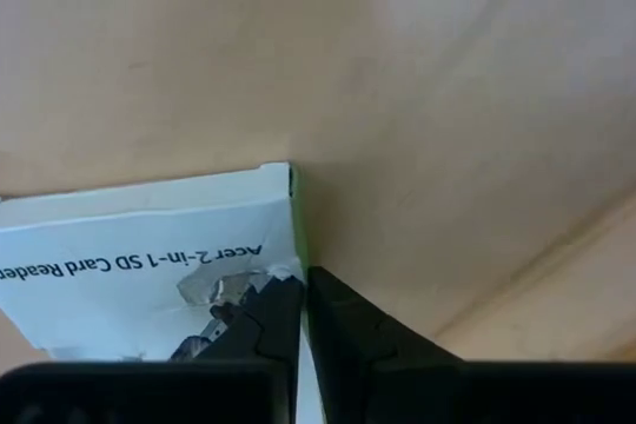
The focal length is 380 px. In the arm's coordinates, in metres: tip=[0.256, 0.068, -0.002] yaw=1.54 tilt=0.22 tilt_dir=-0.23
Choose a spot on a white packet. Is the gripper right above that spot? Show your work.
White packet: at (143, 273)
Where the gripper would land: (303, 282)
Error right in the image ≈ -0.039 m
Error up in the image ≈ 0.013 m
Image right, in the arm's axes = (cos(yaw), sin(yaw)) = (cos(1.54), sin(1.54)) = (0.031, 1.000)
Image up, in the arm's axes = (-sin(yaw), cos(yaw)) = (-1.000, 0.031)
Move = error right * image right + error up * image up = -0.039 * (0.031, 1.000) + 0.013 * (-1.000, 0.031) = (-0.014, -0.039) m
New position = tip + move = (0.256, 0.068) + (-0.014, -0.039) = (0.242, 0.029) m
Length of the move = sqrt((-0.014)^2 + (-0.039)^2) = 0.041 m
Lined up (within 0.02 m)? 0.041 >= 0.02, so no
